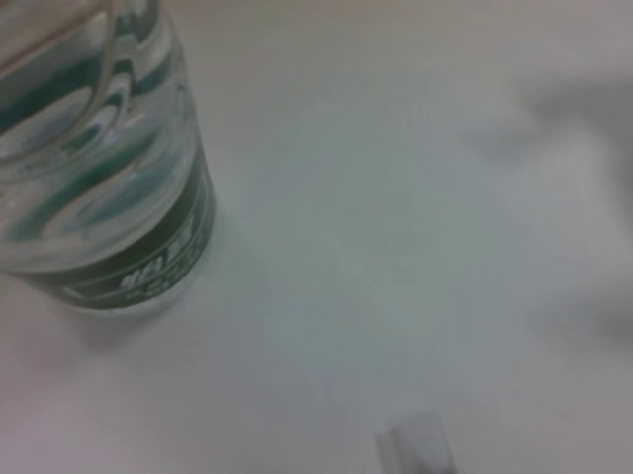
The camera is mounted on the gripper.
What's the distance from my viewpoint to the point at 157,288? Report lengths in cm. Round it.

17 cm

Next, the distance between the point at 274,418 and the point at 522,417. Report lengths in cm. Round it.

8 cm

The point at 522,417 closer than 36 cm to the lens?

yes

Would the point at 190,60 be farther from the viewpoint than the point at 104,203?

yes

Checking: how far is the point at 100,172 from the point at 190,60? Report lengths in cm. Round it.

13 cm

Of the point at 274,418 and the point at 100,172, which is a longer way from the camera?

the point at 274,418

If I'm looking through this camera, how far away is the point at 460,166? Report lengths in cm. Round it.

22 cm

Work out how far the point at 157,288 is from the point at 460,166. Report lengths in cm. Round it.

12 cm

